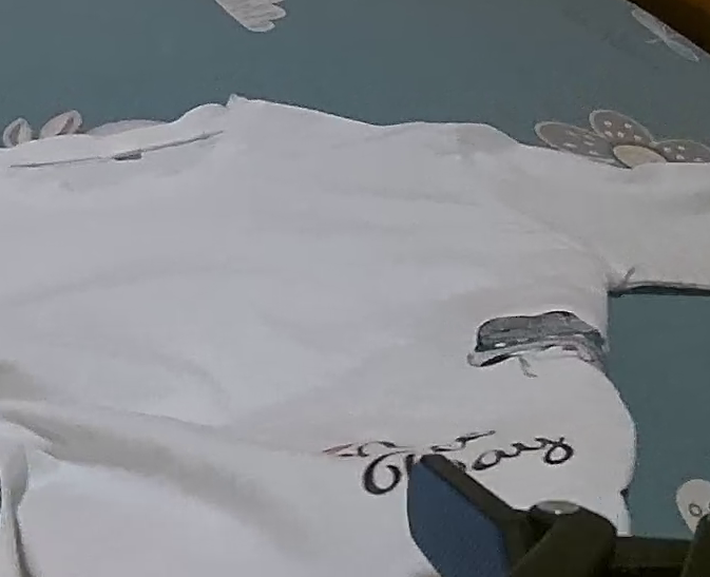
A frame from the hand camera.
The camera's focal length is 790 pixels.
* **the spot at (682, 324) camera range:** 41.9 centimeters
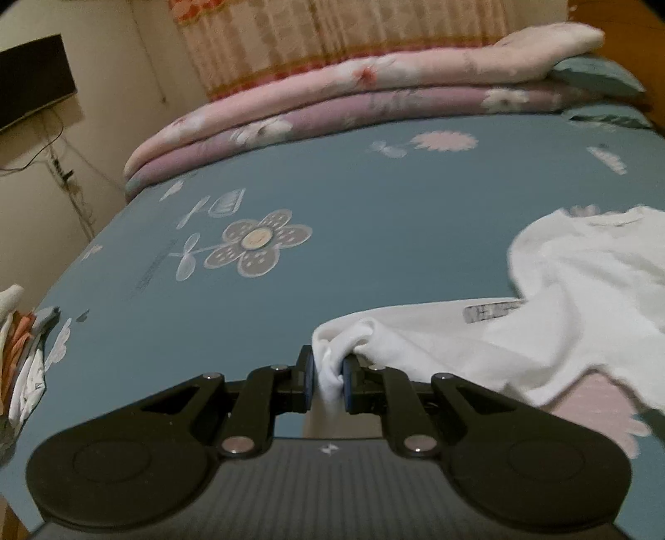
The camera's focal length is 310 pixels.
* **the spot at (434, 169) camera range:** 52.7 centimeters
